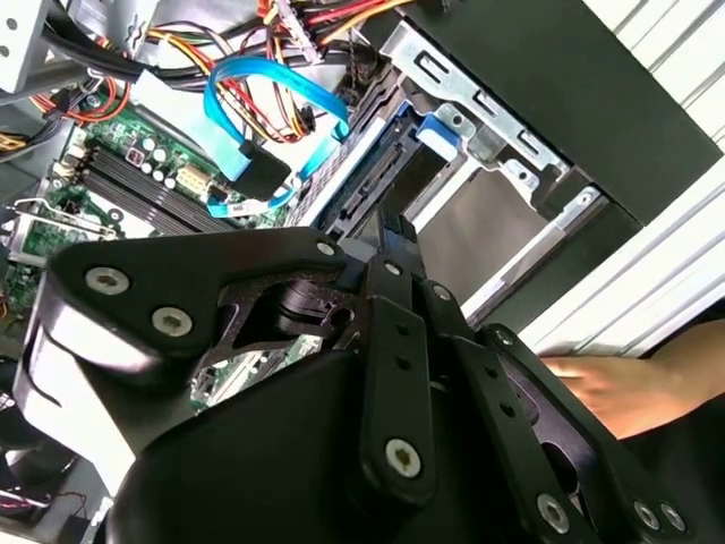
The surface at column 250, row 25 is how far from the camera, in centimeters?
28.7 cm or so.
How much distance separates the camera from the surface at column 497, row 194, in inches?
Roughly 10.8 in from the viewpoint.
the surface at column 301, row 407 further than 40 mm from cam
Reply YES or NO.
YES
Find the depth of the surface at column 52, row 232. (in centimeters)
Somewhere near 35.0 cm.
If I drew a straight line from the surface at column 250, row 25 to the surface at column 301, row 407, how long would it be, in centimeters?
It comes to 28.6 cm.
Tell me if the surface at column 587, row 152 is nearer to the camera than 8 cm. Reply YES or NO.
NO
